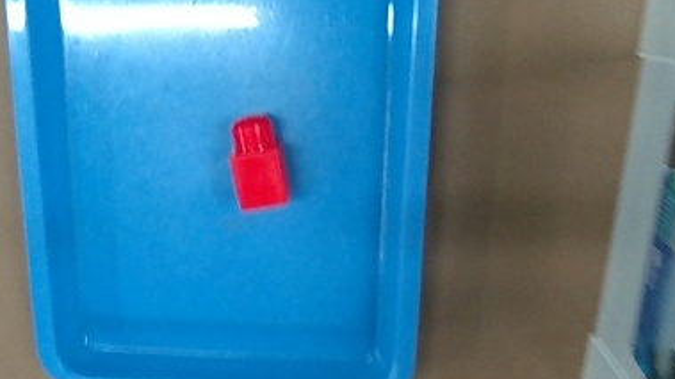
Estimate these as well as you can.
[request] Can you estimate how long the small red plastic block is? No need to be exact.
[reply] The longest measurement of the small red plastic block is around 2 inches.
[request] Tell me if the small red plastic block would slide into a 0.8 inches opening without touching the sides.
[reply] No
